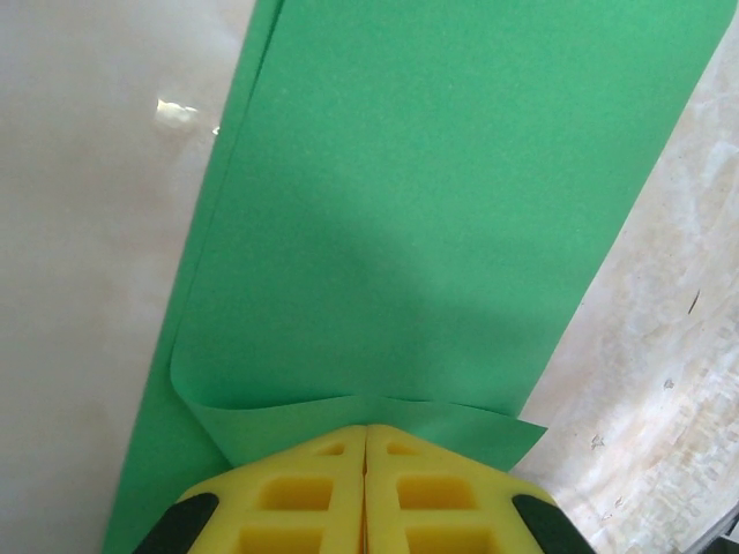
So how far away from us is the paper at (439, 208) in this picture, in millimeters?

80 millimeters or so.

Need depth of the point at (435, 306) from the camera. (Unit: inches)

3.5 inches.

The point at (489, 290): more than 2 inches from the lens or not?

yes

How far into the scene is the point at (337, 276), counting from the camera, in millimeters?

Depth: 73 millimeters.

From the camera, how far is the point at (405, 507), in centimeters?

Around 7.2 centimeters.

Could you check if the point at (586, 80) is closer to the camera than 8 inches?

yes

